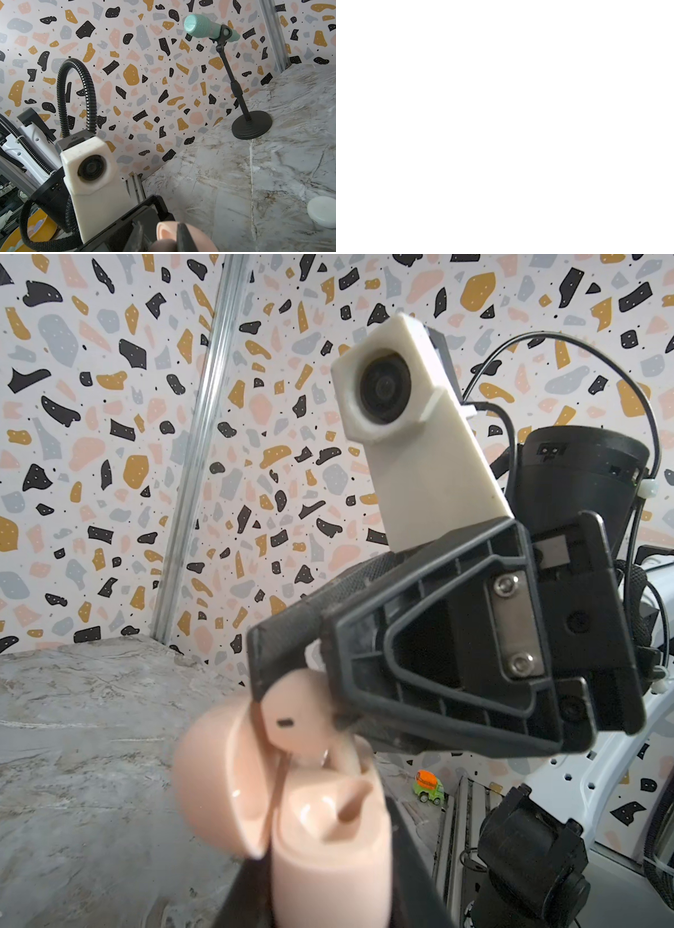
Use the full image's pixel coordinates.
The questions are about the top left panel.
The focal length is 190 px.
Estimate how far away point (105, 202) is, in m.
0.16
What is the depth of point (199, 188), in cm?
51.3
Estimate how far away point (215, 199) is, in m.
0.46
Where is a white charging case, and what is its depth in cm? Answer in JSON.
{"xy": [327, 211], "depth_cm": 30.4}
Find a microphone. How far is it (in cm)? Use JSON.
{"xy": [204, 28], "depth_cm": 42.2}
